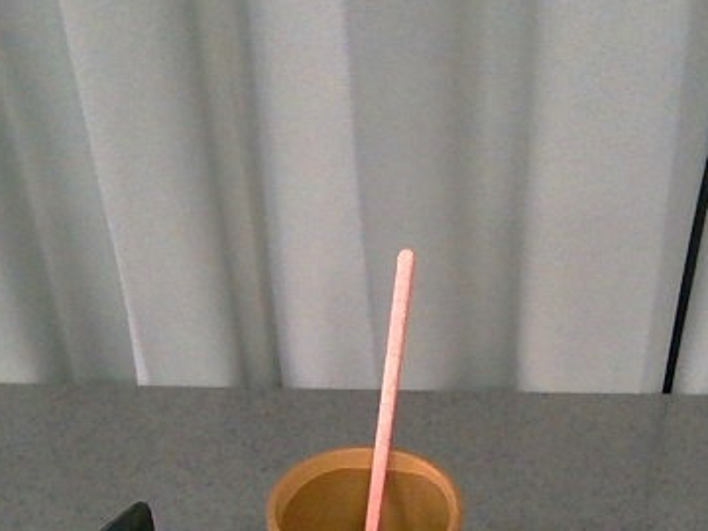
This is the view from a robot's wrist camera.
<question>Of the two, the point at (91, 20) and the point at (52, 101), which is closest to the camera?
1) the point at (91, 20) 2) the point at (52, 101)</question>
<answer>1</answer>
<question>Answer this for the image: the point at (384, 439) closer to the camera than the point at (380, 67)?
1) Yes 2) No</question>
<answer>1</answer>
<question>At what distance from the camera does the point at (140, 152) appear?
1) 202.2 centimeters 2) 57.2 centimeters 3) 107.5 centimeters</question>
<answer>2</answer>
